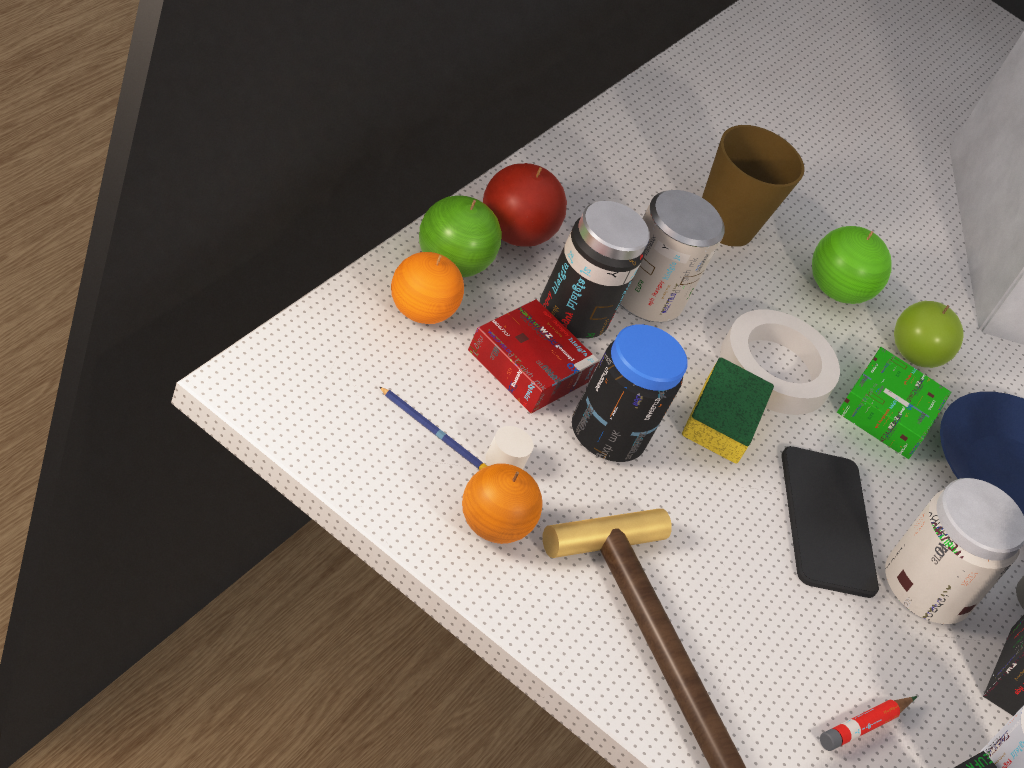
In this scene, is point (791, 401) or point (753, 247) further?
point (753, 247)

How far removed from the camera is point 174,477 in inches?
74.69

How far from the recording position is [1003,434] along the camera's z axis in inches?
69.98

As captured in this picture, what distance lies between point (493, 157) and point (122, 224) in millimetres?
718

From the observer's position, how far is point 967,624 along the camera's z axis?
159.7cm

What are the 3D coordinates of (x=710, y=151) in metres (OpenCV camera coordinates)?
(0.212, -0.248, 1.946)

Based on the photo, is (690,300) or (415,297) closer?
(415,297)

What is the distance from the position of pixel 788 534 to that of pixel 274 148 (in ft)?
1.841

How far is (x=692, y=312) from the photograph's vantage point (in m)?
1.760

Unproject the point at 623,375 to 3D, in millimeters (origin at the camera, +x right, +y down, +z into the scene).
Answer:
(93, -7, 1523)

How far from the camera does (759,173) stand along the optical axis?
185.7 centimetres

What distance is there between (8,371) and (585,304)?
42.25 inches

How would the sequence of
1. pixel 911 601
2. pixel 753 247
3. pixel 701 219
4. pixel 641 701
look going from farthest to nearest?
pixel 753 247, pixel 701 219, pixel 911 601, pixel 641 701

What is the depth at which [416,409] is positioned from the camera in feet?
5.120

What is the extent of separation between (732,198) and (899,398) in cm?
25.7

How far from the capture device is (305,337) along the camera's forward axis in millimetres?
1576

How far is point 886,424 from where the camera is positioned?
1707 mm
